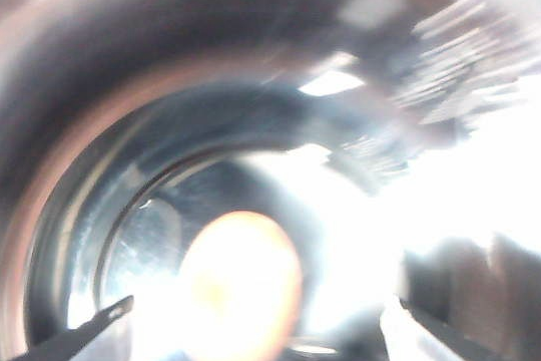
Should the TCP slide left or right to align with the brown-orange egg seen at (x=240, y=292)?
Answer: Hmm, left.
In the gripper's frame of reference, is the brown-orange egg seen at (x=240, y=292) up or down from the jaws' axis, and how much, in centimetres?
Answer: Go 3.5 centimetres down.
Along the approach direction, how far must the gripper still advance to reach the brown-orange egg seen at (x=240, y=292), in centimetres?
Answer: About 6.8 centimetres.
